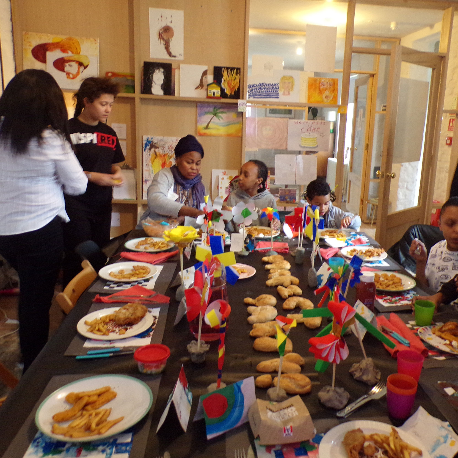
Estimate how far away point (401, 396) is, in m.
0.975
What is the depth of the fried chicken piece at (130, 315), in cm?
134.5
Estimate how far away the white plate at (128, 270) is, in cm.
181.7
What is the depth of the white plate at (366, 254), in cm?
220.7
